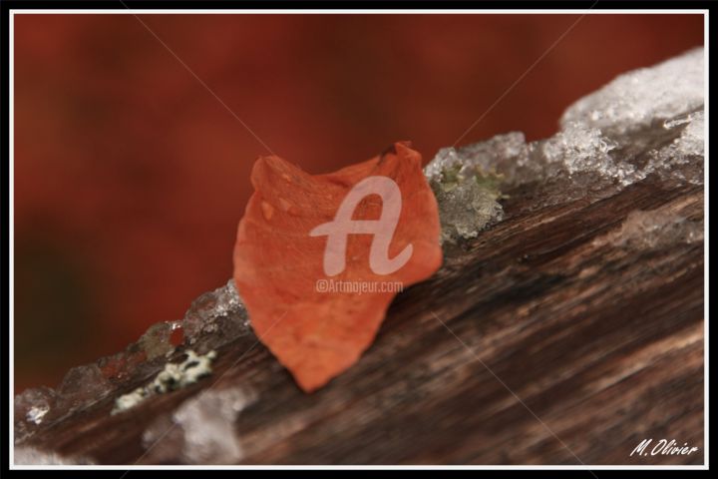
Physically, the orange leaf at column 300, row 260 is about 50 millimeters in length.
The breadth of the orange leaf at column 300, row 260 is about 34 millimeters.
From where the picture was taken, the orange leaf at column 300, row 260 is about 204 millimeters away.
